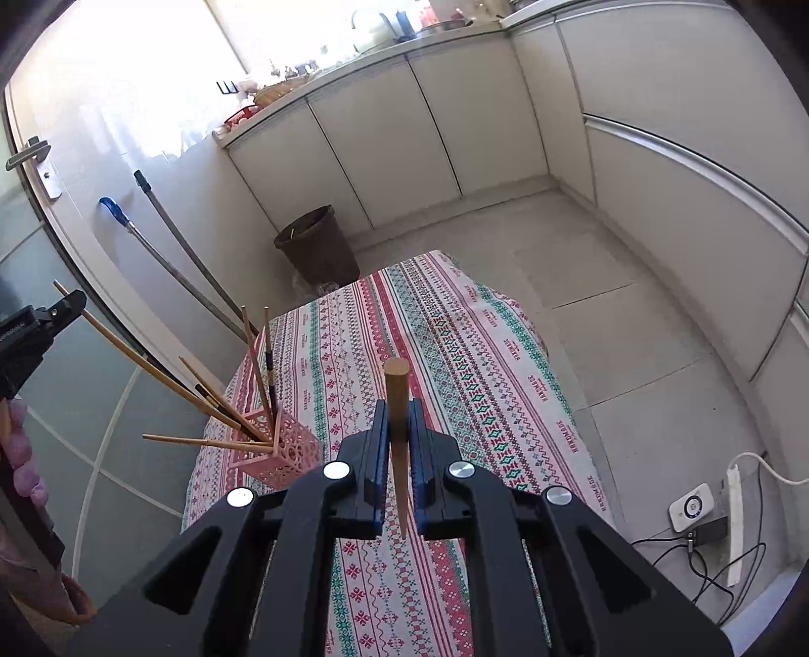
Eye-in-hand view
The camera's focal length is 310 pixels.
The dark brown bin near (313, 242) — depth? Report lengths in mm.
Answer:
I'd estimate 1023 mm.
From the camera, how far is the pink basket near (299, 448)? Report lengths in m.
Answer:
The pink basket near (299, 448) sits about 0.344 m away.
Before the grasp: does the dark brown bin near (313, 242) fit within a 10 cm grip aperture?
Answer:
No.
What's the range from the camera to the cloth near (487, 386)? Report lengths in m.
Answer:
0.365 m or so.
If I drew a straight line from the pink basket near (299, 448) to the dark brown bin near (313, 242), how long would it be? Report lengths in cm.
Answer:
Estimated: 83.6 cm.
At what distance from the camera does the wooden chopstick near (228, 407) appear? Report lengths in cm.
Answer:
Roughly 33.5 cm from the viewpoint.
